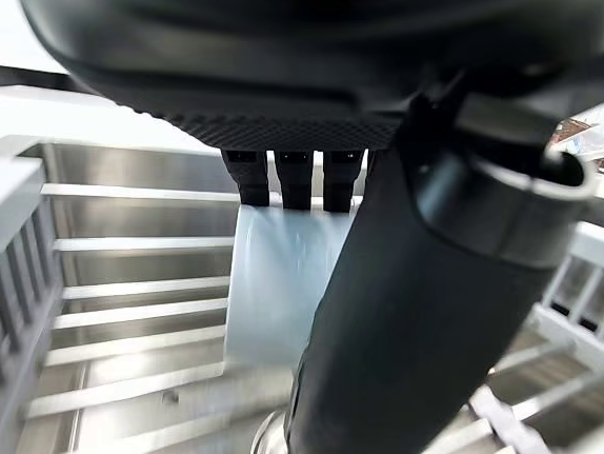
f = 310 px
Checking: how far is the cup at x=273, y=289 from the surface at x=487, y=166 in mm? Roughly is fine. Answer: Approx. 87 millimetres
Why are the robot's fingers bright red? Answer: The robot's fingers aren't red; they are black.
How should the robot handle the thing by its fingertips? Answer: It should keep a gentle, steady grip and move slowly so the item doesn't slip or knock against anything.
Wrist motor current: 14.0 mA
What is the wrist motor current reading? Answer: 14.0 mA
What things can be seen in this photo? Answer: A robot hand, a pale smooth object that looks like a cup, and a slatted rack over a shiny metal surface are in view.
